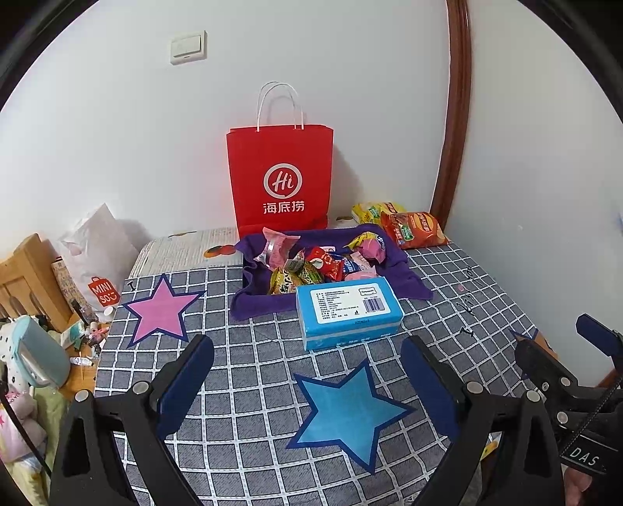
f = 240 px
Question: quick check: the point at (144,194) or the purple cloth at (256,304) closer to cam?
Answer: the purple cloth at (256,304)

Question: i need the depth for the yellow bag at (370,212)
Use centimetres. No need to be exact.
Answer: about 63 centimeters

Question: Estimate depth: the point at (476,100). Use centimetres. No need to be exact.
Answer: about 47 centimeters

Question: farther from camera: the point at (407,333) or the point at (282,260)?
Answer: the point at (282,260)

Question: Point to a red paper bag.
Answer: (280,179)

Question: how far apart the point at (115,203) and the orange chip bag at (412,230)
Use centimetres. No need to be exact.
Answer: about 83 centimeters

